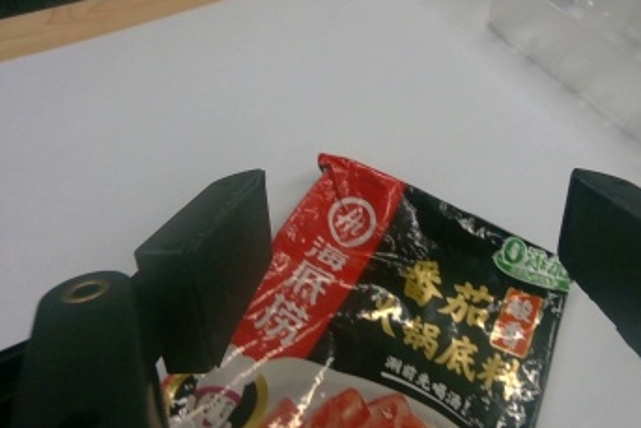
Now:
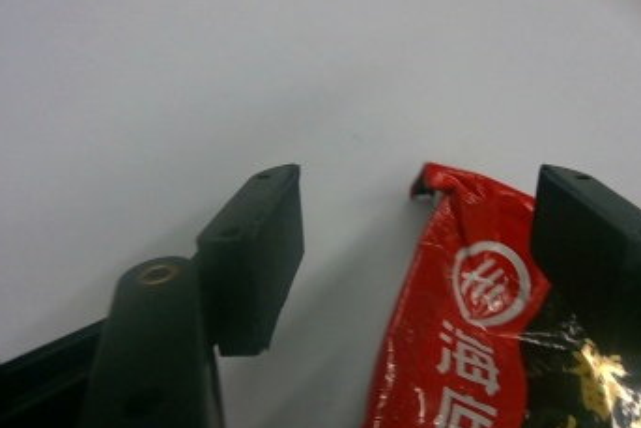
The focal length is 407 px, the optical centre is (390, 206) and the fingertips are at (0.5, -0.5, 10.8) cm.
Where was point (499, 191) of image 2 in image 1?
[359, 167]
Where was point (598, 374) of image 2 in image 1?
[423, 281]
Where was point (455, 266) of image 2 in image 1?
[331, 209]
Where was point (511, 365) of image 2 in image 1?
[356, 263]
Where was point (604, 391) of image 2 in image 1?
[424, 291]
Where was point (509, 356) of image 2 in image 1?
[358, 260]
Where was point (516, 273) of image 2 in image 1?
[369, 217]
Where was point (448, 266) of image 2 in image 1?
[326, 209]
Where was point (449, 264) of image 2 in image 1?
[327, 208]
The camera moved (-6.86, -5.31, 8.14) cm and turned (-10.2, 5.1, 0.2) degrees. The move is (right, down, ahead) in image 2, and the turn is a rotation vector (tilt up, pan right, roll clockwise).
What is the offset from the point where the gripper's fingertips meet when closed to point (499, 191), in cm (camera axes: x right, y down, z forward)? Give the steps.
Match in image 1: (359, 167)
Lens distortion: small
Without the rotation = (359, 167) rotated by (10.2, -5.1, -0.2) degrees = (320, 91)
Parallax in x = 320 - 499 = -179 px
Pixels from centre = 320 - 390 = -70 px
Depth = (focal length × move right - pixels from centre × move ahead) / parallax = (407 × (-6.86) - (-70) × 8.14) / (-179) = (-2792.02 - (-569.8)) / (-179) = -2222.22 / (-179) = 12.4 cm
Right of the camera = (x - centre x) × depth / focal length = (499 - 390) × 12.4 / 407 = 3.3 cm
Down from the camera = (y - centre y) × depth / focal length = (191 - 206) × 12.4 / 407 = -0.5 cm
From the fingertips = (right, down, depth) - fingertips = (3.3, -0.5, 12.4) - (0.5, -0.5, 10.8) = (2.8, 0.0, 1.6) cm
Is that point where the fingertips would close? no
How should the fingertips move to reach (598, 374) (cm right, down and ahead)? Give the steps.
Match in image 1: (423, 281)
Lens distortion: small
Without the rotation = (423, 281) rotated by (10.2, -5.1, -0.2) degrees = (386, 207)
Parallax in x = 386 - 598 = -212 px
Pixels from centre = 386 - 390 = -4 px
Depth = (focal length × move right - pixels from centre × move ahead) / parallax = (407 × (-6.86) - (-4) × 8.14) / (-212) = (-2792.02 - (-32.56)) / (-212) = -2759.46 / (-212) = 13.0 cm
Right of the camera = (x - centre x) × depth / focal length = (598 - 390) × 13.0 / 407 = 6.6 cm
Down from the camera = (y - centre y) × depth / focal length = (374 - 206) × 13.0 / 407 = 5.4 cm
From the fingertips = (right, down, depth) - fingertips = (6.6, 5.4, 13.0) - (0.5, -0.5, 10.8) = (6.1, 5.9, 2.2) cm
Is that point where the fingertips would close? no
